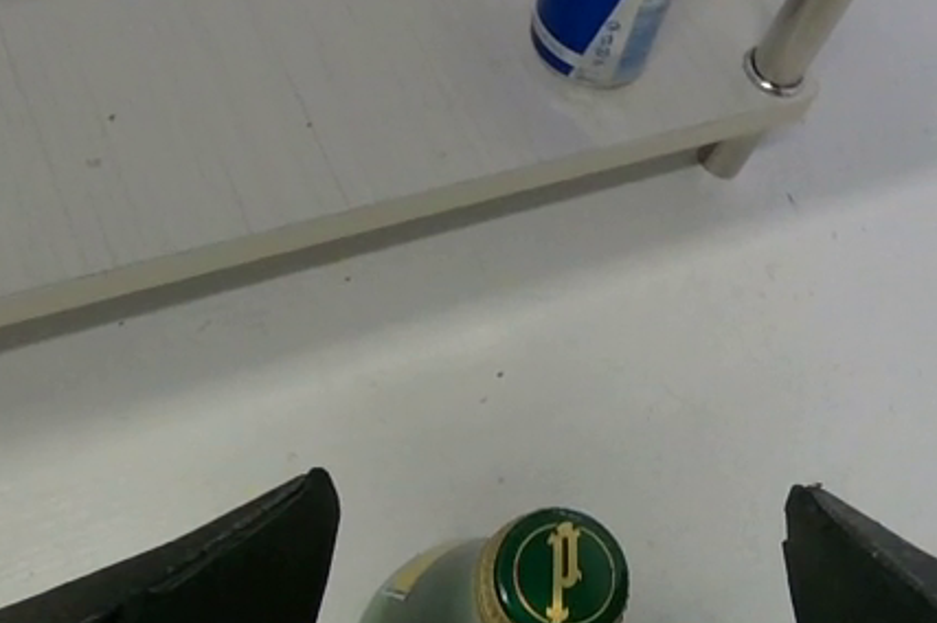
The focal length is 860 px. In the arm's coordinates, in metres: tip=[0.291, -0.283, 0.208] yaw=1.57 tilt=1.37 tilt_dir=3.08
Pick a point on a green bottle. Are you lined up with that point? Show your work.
Green bottle: pixel (554, 599)
Spot straight below the gripper: (546, 514)
Error right in the picture: about 0.002 m
Error up in the picture: about -0.015 m
Picture right, in the arm's axes = (cos(yaw), sin(yaw)) = (cos(1.57), sin(1.57)) = (0.001, 1.000)
Picture up, in the arm's axes = (-sin(yaw), cos(yaw)) = (-1.000, 0.001)
Move = error right * picture right + error up * picture up = 0.002 * (0.001, 1.000) + (-0.015) * (-1.000, 0.001) = (0.015, 0.002) m
Goal = tip + move = (0.291, -0.283) + (0.015, 0.002) = (0.306, -0.281) m
Length of the move = sqrt(0.015^2 + 0.002^2) = 0.015 m
Lined up (within 0.02 m)? 0.015 < 0.02, so yes
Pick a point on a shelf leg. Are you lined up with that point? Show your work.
Shelf leg: pixel (802, 9)
Spot straight below the gripper: (546, 514)
Error right in the picture: about 0.117 m
Error up in the picture: about 0.262 m
Picture right, in the arm's axes = (cos(yaw), sin(yaw)) = (cos(1.57), sin(1.57)) = (0.001, 1.000)
Picture up, in the arm's axes = (-sin(yaw), cos(yaw)) = (-1.000, 0.001)
Move = error right * picture right + error up * picture up = 0.117 * (0.001, 1.000) + 0.262 * (-1.000, 0.001) = (-0.262, 0.117) m
Goal = tip + move = (0.291, -0.283) + (-0.262, 0.117) = (0.029, -0.166) m
Length of the move = sqrt((-0.262)^2 + 0.117^2) = 0.287 m
Lined up (within 0.02 m)? 0.287 >= 0.02, so no
